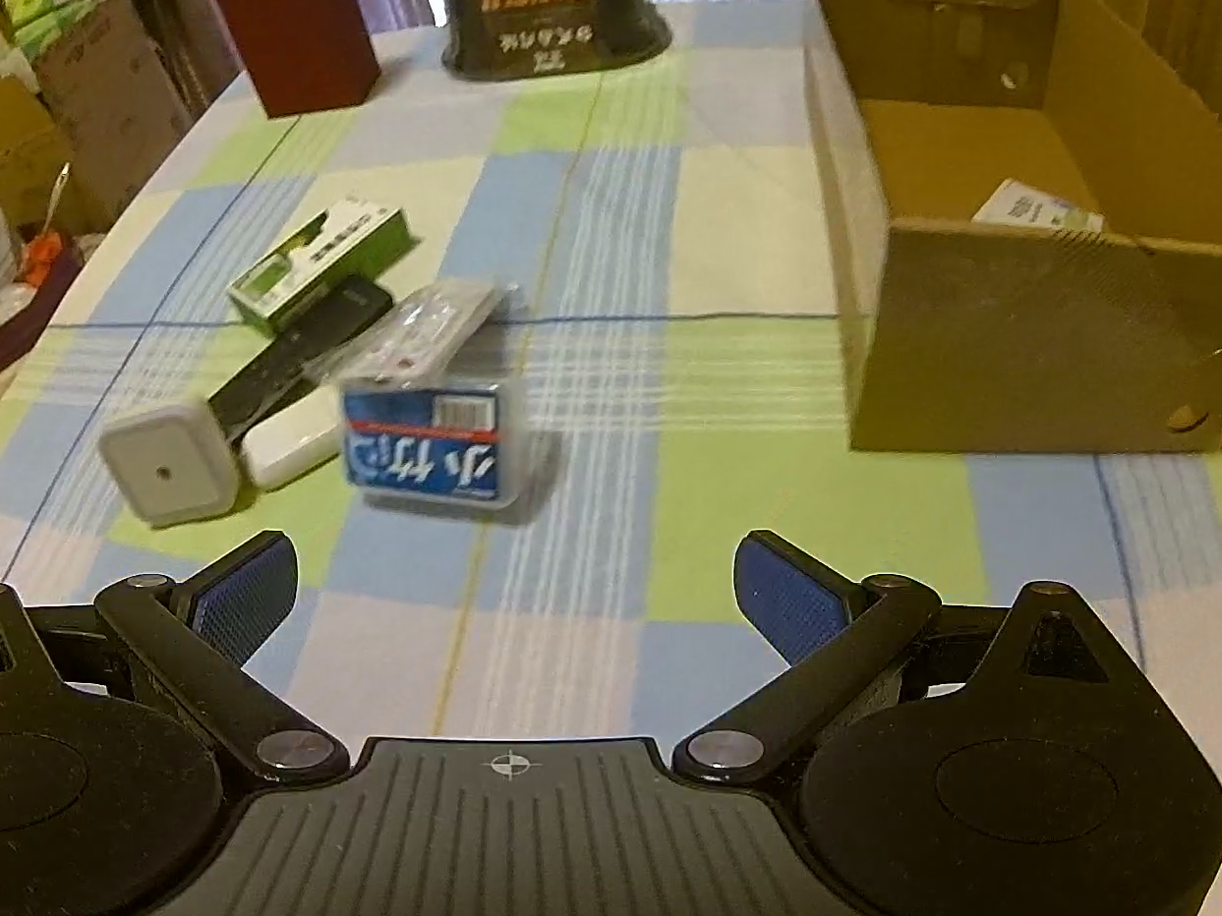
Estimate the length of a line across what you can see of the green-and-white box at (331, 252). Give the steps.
Real span ≈ 11.9 cm
Endpoints: (240, 310), (401, 209)
Span in pixels = √((401 - 240)² + (310 - 209)²) = 190 px
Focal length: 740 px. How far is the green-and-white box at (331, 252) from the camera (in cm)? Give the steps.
Distance from the camera = focal length × real span / span in pixels = 740 × 11.9 / 190 = 46.3 cm
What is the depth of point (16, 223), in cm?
112.9
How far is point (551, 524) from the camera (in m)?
0.317
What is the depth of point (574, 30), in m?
0.575
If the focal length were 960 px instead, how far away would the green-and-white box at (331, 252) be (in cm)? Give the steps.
Distance from the camera = focal length × real span / span in pixels = 960 × 11.9 / 190 = 60.1 cm
